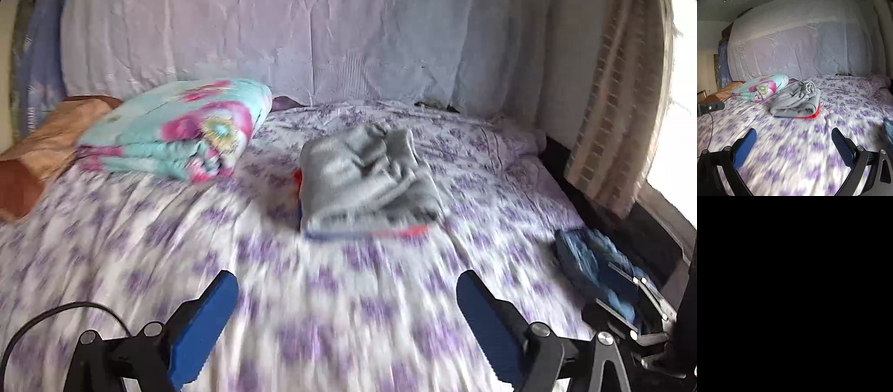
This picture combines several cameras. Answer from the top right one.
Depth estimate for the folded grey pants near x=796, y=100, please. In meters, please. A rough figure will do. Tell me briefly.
Looks like 0.41m.
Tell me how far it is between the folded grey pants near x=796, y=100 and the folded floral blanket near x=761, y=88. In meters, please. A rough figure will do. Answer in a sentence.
It comes to 0.33m.
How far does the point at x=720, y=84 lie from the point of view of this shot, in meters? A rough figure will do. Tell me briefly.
Estimated at 1.32m.
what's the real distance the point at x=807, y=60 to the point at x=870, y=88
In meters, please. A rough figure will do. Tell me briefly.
Straight line: 0.60m.
